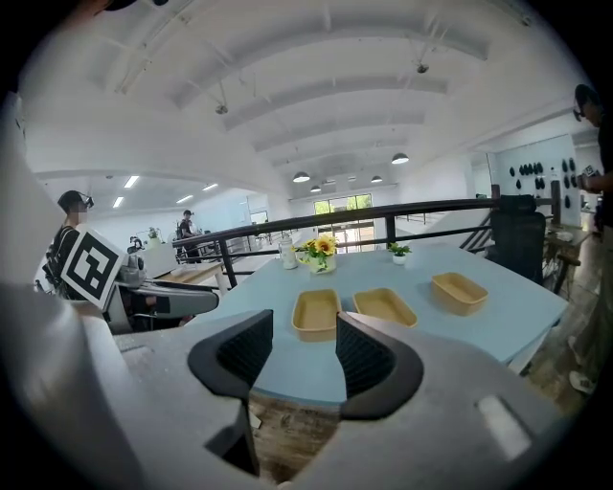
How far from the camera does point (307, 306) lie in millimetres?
422

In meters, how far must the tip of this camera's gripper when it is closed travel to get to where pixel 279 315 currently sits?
0.349

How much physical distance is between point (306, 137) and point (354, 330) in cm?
494.1

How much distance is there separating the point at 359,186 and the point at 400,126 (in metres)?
3.133

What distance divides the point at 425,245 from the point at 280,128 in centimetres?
432.3

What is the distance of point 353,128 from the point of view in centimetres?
350.2

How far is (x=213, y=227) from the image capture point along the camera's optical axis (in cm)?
560.1

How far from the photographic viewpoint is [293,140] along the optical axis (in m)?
3.920

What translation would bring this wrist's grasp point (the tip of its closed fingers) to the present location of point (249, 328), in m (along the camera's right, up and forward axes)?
(-0.023, 0.006, -0.037)

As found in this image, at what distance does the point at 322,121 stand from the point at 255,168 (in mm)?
2557

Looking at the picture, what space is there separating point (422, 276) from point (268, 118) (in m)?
4.279

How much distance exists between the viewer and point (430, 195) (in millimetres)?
3704

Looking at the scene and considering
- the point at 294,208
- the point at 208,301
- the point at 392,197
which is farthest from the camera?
the point at 294,208

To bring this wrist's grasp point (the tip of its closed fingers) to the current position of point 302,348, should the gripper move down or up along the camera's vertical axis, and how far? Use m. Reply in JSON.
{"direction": "down", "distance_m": 0.178}

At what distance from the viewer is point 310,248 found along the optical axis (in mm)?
646

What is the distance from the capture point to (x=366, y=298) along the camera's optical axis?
383 millimetres

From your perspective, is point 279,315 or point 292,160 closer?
point 279,315

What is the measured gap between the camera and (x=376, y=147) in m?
4.290

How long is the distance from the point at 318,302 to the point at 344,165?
6.268 m

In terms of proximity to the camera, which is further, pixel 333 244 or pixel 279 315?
pixel 333 244

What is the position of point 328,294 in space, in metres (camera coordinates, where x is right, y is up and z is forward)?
(0.074, -0.160, 0.430)

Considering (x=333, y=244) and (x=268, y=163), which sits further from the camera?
(x=268, y=163)

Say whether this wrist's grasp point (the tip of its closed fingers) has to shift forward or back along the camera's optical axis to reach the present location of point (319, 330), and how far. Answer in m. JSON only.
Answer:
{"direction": "forward", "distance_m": 0.169}

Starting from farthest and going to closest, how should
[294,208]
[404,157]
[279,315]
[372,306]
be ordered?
[294,208] > [404,157] > [279,315] > [372,306]

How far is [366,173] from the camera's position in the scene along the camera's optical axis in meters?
5.724

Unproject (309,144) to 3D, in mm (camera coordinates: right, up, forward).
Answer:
(188, 3181, 4217)

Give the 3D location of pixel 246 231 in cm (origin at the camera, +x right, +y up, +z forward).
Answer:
(-46.8, 9.2, 113.7)
